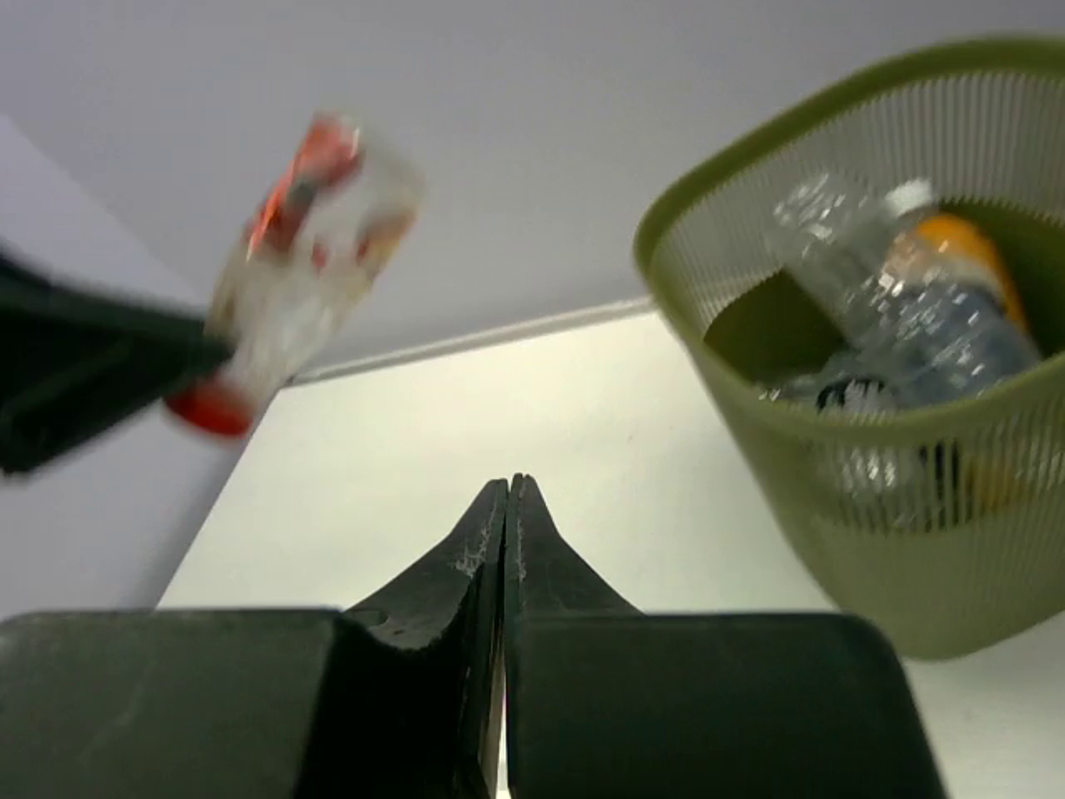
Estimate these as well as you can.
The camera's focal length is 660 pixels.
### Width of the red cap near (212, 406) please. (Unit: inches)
0.8 inches

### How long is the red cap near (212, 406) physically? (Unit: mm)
31 millimeters

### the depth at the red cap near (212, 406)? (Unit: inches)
10.5 inches

